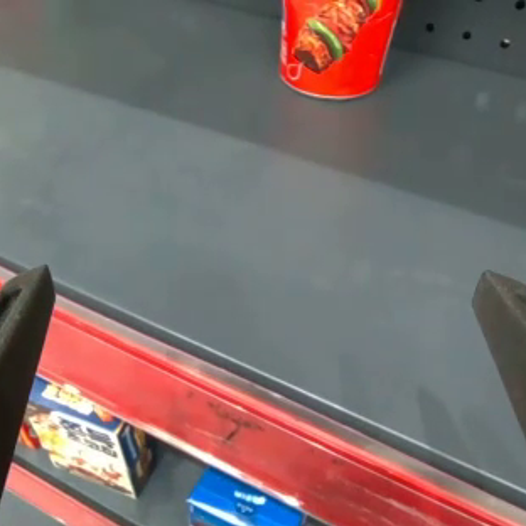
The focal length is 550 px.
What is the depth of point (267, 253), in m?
0.27
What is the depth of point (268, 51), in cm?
37.5
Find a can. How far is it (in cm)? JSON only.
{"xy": [338, 31], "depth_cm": 31.2}
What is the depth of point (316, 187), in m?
0.29
